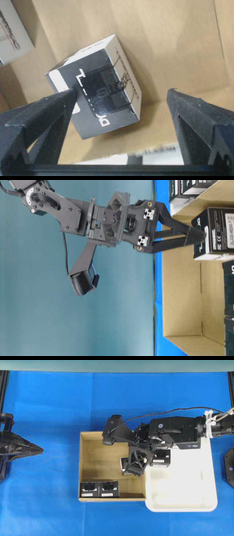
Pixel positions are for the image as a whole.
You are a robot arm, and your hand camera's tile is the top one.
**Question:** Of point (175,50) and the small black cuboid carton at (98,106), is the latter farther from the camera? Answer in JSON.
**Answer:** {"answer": false}

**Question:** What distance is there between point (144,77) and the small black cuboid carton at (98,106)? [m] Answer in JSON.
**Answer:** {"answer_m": 0.061}

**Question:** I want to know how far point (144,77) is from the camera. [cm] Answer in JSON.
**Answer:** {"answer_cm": 20.7}

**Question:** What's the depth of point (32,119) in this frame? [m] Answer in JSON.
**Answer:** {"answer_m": 0.098}

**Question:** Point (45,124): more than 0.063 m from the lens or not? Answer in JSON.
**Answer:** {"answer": true}

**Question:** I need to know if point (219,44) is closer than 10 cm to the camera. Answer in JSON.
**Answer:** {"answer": false}

